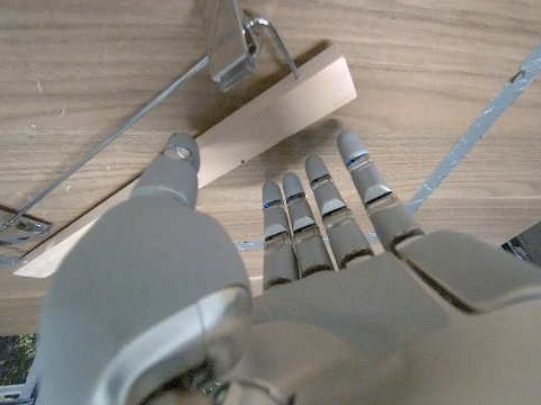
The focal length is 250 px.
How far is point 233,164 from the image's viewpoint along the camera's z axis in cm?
17.3

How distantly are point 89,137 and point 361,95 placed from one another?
179mm

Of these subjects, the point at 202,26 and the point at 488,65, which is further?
the point at 488,65

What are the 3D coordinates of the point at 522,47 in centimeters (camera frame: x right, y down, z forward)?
(15.3, -8.6, 15.3)

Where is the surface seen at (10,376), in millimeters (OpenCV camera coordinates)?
(-437, 270, 420)

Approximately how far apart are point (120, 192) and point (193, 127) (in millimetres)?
80

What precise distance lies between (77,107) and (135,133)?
1.26 inches

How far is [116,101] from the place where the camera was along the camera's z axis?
0.150 metres

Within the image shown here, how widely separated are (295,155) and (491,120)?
153mm

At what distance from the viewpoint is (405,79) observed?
160 mm

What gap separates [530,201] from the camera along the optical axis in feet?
0.965

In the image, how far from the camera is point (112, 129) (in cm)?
16.4

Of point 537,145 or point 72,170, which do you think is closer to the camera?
point 72,170

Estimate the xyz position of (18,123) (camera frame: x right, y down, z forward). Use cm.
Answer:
(-15.2, -4.4, 15.4)

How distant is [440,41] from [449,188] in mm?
157

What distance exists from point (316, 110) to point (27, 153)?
0.192 metres

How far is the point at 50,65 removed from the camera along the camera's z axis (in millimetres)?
132

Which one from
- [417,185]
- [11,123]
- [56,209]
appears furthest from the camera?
[417,185]

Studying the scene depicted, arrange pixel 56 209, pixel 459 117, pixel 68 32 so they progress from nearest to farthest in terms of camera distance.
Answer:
1. pixel 68 32
2. pixel 459 117
3. pixel 56 209

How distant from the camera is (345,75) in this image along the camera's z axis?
137 millimetres

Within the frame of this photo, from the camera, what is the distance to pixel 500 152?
0.727 feet

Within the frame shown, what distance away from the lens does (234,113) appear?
157mm
